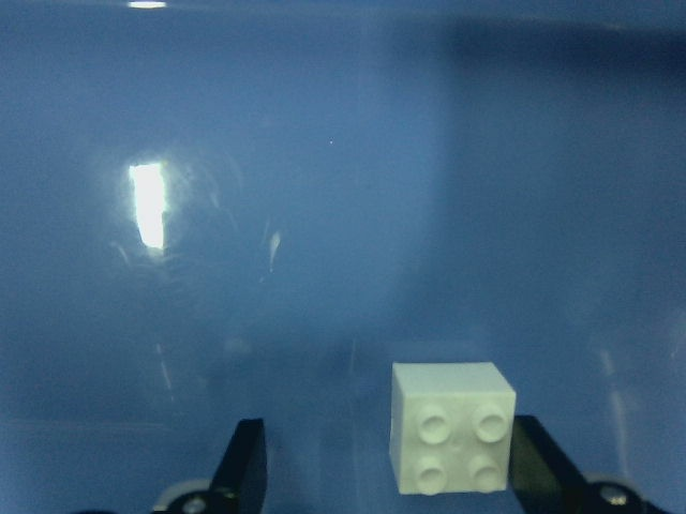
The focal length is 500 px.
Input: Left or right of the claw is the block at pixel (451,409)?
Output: right
